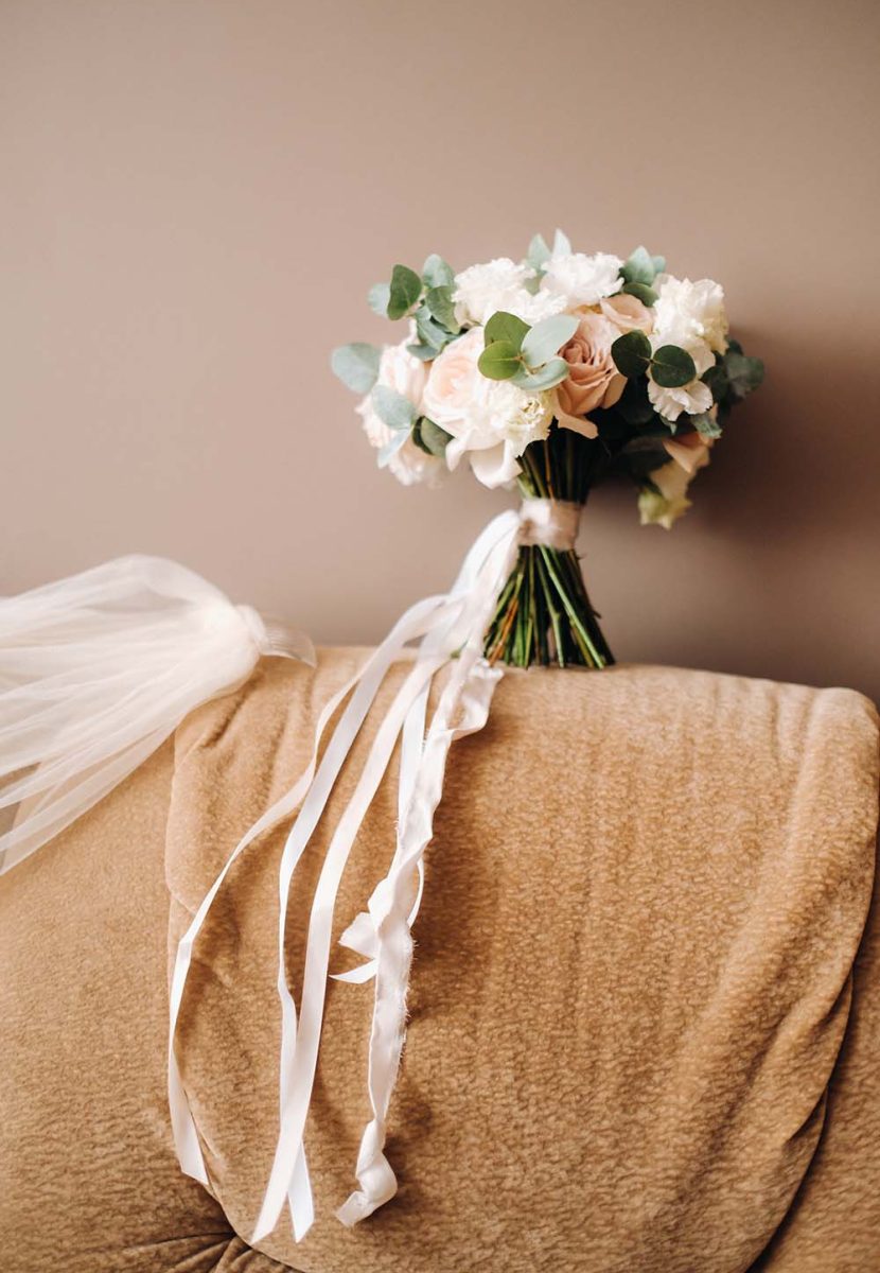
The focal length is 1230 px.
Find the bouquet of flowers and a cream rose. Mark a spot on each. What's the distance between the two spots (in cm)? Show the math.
Bouquet of flowers: at (549, 406), depth ≈ 86.3 cm
Cream rose: at (591, 368), depth ≈ 86.6 cm
Difference across the image ≈ 4.0 cm
Depth difference = 86.6 - 86.3 = 0.3 cm
Straight-line distance = √(difference across the image² + depth difference²) = √(4.0² + 0.3²) = 4.0 cm
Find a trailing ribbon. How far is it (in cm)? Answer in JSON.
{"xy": [402, 877], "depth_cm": 74.6}
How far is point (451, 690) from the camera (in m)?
0.838
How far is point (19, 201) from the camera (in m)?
1.103
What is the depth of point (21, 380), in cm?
112.2
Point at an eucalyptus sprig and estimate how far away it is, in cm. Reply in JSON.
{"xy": [527, 350], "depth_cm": 85.2}
